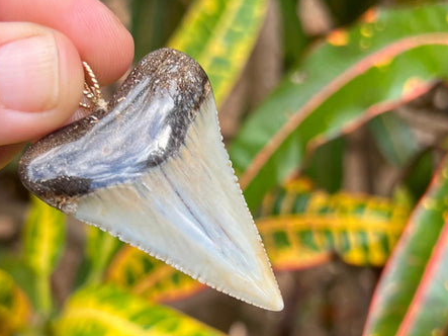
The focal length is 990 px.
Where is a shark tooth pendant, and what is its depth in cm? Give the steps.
Pixel: (159, 178)
Edge pixels: (88, 95), (282, 302)
Apparent size = √((282 - 88)² + (302 - 95)²) = 284 px
True size ≈ 4.5 cm
Distance = focal length × true size / apparent size = 990 × 4.5 / 284 = 15.7 cm
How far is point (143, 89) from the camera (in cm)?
16.1
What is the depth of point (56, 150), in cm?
15.9
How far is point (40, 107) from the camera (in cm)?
16.2
